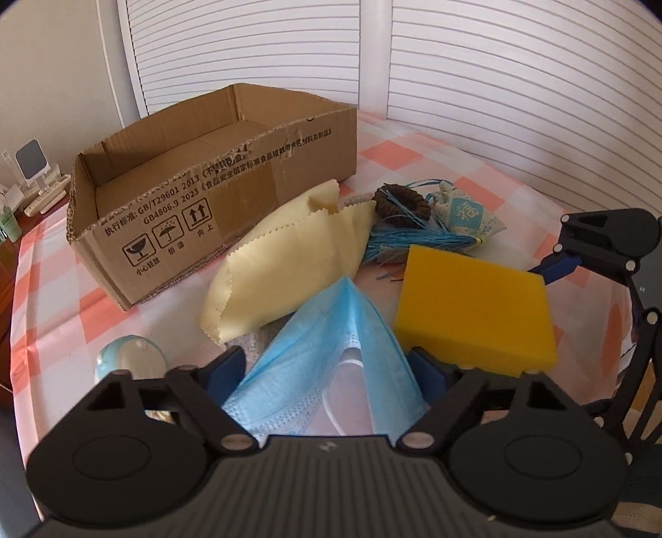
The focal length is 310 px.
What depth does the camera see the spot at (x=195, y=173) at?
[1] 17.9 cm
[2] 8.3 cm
[1]
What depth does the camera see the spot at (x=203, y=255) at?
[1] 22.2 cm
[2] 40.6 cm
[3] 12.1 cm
[1]
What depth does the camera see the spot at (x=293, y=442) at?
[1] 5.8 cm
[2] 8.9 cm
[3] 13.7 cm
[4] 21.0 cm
[1]
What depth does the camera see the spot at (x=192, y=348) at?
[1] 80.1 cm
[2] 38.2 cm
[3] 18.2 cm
[3]
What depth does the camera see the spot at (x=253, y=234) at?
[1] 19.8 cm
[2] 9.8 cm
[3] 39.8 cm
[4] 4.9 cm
[1]
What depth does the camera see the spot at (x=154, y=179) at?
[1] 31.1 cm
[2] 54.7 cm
[1]
